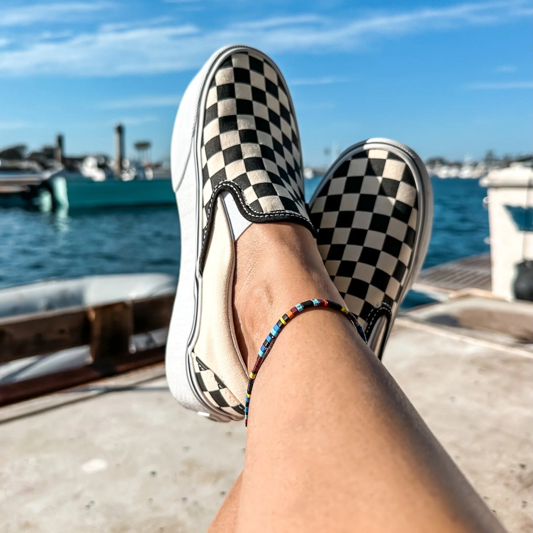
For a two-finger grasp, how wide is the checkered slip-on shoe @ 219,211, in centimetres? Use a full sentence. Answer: In reality, the checkered slip-on shoe @ 219,211 is 8.5 centimetres wide.
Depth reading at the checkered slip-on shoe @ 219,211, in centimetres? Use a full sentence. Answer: In camera coordinates, the checkered slip-on shoe @ 219,211 has a depth of 48.2 centimetres.
